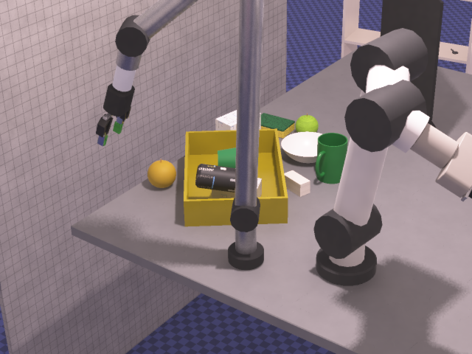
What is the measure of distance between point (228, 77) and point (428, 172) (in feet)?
3.285

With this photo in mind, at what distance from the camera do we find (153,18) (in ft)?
6.067

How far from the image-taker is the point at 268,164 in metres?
2.589

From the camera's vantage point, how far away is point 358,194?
198.7 cm

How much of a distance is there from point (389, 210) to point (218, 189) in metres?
0.443

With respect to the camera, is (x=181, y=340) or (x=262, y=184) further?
(x=181, y=340)

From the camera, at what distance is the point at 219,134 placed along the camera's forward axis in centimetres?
261.3

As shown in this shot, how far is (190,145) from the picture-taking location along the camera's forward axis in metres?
2.628

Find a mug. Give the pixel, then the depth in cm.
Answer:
(330, 157), 245.3 cm

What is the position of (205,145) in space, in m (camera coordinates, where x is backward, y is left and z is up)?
(-2.630, 0.087, 0.090)

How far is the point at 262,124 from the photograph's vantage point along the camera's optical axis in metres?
2.748

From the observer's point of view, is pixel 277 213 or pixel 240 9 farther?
pixel 277 213

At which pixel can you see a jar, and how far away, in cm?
(215, 178), 231.4 cm

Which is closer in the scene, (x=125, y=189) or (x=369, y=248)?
(x=369, y=248)

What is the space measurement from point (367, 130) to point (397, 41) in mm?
209

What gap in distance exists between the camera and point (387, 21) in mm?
2878

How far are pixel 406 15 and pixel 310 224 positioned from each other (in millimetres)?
749

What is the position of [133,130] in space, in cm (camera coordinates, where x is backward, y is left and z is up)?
(-294.1, 32.9, 15.0)

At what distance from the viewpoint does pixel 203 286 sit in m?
2.114
